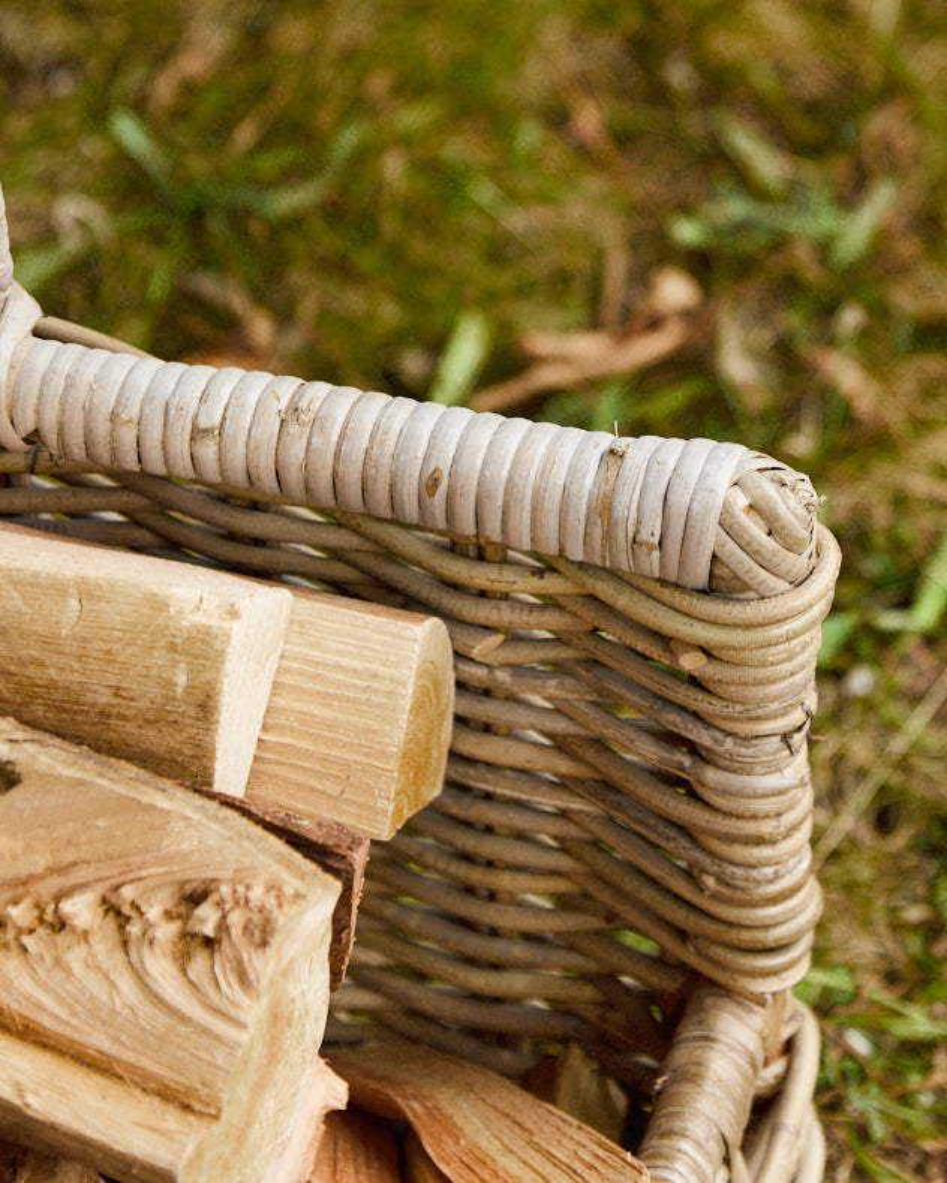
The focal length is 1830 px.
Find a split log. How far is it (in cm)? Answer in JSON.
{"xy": [357, 716], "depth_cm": 62.7}
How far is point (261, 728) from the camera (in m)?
0.634
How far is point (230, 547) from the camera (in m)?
0.671
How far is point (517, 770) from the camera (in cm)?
70.4
